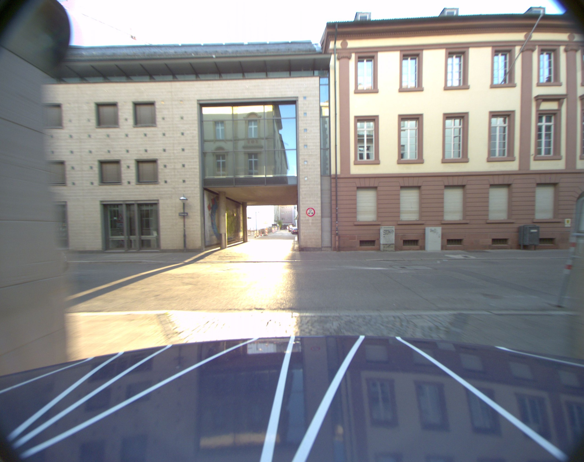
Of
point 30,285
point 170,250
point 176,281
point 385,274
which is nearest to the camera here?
point 30,285

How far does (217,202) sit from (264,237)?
57.6ft

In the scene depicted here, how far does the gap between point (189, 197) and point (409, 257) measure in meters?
13.6

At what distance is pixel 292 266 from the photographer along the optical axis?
31.6ft

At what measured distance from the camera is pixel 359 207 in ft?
42.8

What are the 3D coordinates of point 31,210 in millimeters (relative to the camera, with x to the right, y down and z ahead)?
(-1544, -135, 1209)

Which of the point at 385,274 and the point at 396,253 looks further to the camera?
the point at 396,253

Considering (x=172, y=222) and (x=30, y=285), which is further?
(x=172, y=222)

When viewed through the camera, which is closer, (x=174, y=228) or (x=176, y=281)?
(x=176, y=281)

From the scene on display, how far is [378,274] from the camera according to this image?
7.85 meters

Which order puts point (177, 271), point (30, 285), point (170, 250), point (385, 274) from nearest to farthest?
point (30, 285) < point (385, 274) < point (177, 271) < point (170, 250)

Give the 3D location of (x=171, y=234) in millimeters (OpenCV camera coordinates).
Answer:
(-7996, 97, 13517)

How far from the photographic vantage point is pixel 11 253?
1140 millimetres

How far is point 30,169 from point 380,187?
13.7 meters

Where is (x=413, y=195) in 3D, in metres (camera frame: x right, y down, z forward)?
(7.56, -2.37, 12.89)

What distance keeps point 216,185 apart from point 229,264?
18.6 feet

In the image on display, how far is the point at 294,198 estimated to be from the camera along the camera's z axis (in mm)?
18616

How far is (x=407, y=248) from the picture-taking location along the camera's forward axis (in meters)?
12.9

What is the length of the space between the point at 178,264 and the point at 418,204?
1460 cm

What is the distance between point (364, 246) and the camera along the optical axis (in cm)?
1306

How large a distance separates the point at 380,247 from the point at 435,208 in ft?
13.5

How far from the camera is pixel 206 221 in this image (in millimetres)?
13789

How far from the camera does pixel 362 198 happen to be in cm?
1300
